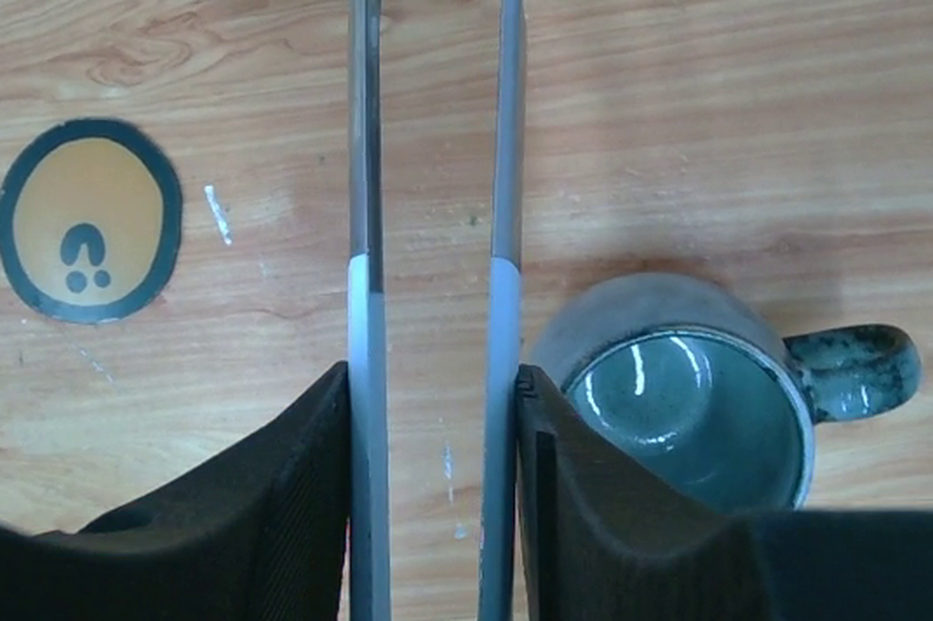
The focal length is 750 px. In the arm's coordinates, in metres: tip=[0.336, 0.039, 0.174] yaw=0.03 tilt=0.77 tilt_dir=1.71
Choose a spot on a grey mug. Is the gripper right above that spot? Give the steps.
Grey mug: pixel (705, 392)
Spot straight below the gripper: (494, 294)
Gap right in the image ≈ 0.084 m
Gap up in the image ≈ -0.037 m
Image right, in the arm's axes = (cos(yaw), sin(yaw)) = (cos(0.03), sin(0.03)) = (1.000, 0.030)
Image up, in the arm's axes = (-sin(yaw), cos(yaw)) = (-0.030, 1.000)
Move = gap right × image right + gap up × image up = 0.084 × (1.000, 0.030) + (-0.037) × (-0.030, 1.000) = (0.085, -0.034) m
Target = tip + move = (0.336, 0.039) + (0.085, -0.034) = (0.421, 0.005) m
Length of the move = √(0.085² + (-0.034)²) = 0.092 m
Lined up (within 0.02 m)? 0.092 ≥ 0.02, so no
